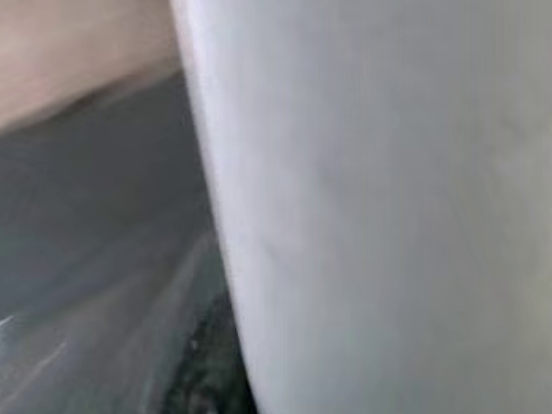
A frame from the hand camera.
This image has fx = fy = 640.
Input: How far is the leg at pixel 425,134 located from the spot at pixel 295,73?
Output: About 1.2 cm.
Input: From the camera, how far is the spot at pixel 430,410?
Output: About 5.7 cm.
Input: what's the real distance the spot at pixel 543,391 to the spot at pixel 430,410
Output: About 1.0 cm.
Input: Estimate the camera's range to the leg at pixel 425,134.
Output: About 5.1 cm.
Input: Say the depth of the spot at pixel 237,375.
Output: About 6.4 cm.
